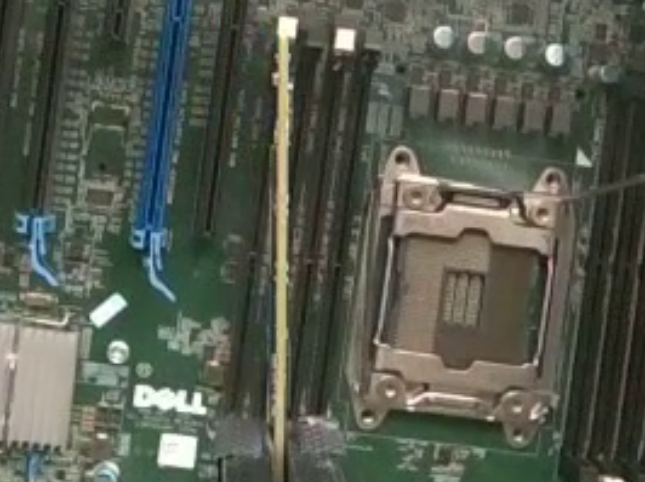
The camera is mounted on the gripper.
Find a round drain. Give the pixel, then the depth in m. I don't see any round drain in this image.
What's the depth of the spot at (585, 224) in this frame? 0.365 metres
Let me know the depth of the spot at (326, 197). 0.348 metres
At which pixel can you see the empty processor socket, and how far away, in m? (466, 287), 0.359 metres
